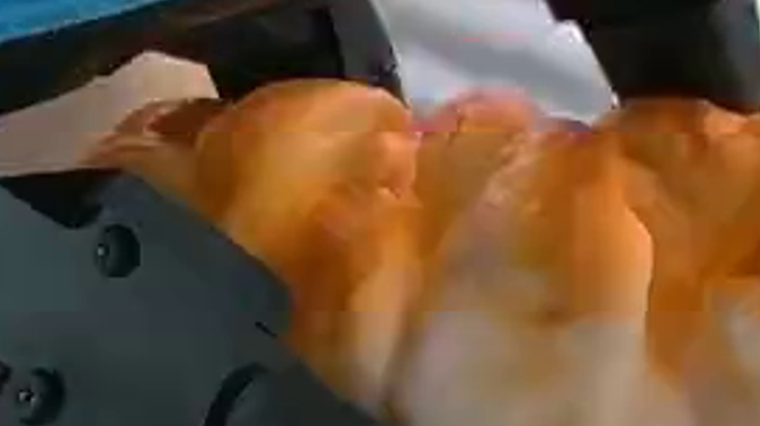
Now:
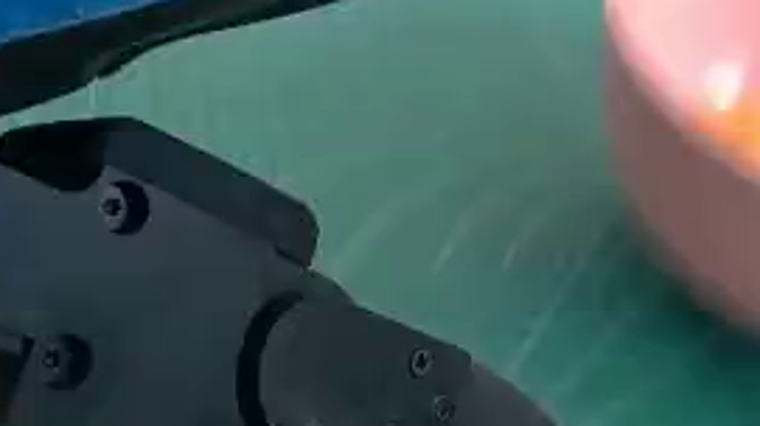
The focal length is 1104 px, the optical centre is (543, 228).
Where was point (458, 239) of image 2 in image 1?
out of view
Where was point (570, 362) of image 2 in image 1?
out of view
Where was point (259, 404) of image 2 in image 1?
on the gripper
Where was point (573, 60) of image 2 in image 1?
out of view
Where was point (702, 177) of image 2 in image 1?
out of view
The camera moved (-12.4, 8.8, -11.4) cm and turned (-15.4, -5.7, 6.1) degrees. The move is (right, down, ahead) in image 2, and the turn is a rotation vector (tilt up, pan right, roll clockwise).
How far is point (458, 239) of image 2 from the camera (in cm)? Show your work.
Match in image 1: out of view, so can't triangulate
Estimated depth ≈ 38.8 cm
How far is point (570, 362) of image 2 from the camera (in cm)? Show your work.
Match in image 1: out of view, so can't triangulate
Estimated depth ≈ 35.9 cm
